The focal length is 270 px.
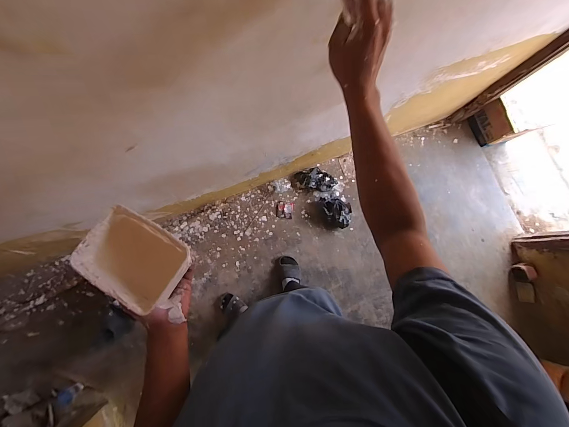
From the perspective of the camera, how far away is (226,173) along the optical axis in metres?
1.11

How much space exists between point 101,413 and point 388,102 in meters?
1.77

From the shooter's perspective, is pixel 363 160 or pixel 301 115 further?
pixel 301 115

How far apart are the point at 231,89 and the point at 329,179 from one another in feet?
3.17

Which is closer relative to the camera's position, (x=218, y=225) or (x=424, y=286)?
(x=424, y=286)

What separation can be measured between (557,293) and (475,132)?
3.117 feet

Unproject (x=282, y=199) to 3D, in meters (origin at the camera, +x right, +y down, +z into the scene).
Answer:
(-0.010, -0.077, 1.497)

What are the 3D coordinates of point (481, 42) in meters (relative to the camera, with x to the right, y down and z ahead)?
(0.600, -0.524, 0.816)

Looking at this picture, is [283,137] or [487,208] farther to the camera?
[487,208]

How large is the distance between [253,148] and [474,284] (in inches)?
56.20

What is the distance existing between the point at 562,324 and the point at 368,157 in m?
1.77

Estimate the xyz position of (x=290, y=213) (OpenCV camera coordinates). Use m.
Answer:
(0.030, -0.002, 1.487)

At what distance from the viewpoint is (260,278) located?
142.1 centimetres

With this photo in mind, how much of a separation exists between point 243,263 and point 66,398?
0.96 meters

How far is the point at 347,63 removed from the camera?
361 mm

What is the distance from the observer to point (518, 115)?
1514 millimetres

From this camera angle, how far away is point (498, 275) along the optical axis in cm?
152.7

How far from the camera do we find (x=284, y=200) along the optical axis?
1.50 metres

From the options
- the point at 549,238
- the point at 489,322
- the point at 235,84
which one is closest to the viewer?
the point at 489,322

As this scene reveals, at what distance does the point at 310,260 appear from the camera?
4.773 ft

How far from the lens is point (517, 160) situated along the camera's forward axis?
5.648 ft

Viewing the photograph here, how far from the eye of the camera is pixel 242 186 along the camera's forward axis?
146.9cm

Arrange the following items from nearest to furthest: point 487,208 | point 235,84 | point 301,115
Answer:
point 235,84 → point 301,115 → point 487,208
